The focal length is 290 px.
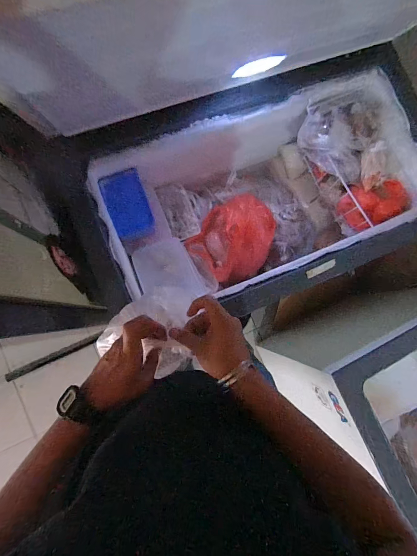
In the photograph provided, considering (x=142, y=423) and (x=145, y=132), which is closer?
(x=142, y=423)

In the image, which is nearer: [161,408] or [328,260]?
[161,408]

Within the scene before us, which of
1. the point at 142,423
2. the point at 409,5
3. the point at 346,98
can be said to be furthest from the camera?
the point at 346,98

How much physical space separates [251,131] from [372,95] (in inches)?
15.30

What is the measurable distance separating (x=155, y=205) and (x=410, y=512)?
3.433 ft

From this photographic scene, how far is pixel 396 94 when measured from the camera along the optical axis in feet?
2.799

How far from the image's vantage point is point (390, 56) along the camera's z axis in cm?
83.0

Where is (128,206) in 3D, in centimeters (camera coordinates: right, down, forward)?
(-24.0, -21.4, 85.9)

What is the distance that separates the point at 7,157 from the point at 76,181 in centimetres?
16.7

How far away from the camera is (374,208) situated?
899 millimetres

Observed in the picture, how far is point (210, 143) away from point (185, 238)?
1.160ft

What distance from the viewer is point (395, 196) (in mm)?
881

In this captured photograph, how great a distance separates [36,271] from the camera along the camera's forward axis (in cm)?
51.6

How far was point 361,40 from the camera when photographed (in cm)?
75.2

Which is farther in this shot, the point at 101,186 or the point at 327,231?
the point at 327,231

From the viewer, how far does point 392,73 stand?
84.3 cm

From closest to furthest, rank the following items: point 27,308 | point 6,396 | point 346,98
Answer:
point 27,308
point 346,98
point 6,396

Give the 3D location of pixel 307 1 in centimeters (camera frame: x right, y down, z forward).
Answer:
(24.0, -66.8, 69.1)

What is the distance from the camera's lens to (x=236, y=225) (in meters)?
0.919

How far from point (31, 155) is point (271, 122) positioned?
0.814 meters

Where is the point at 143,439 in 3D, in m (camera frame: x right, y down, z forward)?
(-0.098, 0.244, 0.432)

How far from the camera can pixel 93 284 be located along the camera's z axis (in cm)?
70.7

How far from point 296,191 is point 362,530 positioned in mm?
1045
